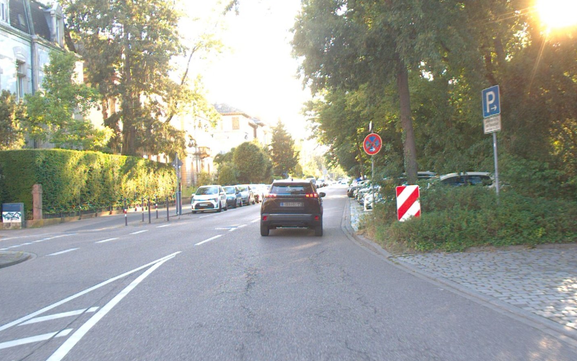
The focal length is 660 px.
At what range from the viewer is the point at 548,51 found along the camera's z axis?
47.8 ft

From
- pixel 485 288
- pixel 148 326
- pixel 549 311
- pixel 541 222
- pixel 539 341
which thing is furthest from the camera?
pixel 541 222

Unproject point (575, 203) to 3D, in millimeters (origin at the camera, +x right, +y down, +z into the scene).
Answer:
(6079, 464, 13665)

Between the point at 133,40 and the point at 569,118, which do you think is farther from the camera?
the point at 133,40

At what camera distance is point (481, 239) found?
13596mm

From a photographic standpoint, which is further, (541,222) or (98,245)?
(98,245)

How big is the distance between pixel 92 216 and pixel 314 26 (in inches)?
838

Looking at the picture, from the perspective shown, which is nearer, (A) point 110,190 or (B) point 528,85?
(B) point 528,85

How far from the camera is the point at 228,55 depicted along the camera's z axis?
53.6m

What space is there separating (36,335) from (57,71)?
35.5 m

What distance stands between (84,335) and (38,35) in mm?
39506

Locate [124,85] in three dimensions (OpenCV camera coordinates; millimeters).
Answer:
(-11271, -6203, 45616)

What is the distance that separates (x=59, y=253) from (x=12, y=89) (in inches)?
1004

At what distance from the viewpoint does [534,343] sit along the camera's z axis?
20.6ft

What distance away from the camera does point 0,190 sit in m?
28.5

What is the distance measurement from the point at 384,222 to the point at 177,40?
1323 inches

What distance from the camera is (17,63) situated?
39.7 meters

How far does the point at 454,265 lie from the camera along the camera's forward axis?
11.7 m

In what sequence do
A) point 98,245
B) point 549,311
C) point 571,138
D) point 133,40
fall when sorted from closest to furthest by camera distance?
point 549,311 → point 571,138 → point 98,245 → point 133,40

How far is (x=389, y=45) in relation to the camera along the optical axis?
567 inches

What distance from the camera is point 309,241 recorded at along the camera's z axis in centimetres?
1705

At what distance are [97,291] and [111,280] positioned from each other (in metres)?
0.98

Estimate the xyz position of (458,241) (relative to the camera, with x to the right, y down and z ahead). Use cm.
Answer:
(357, 122, 1361)
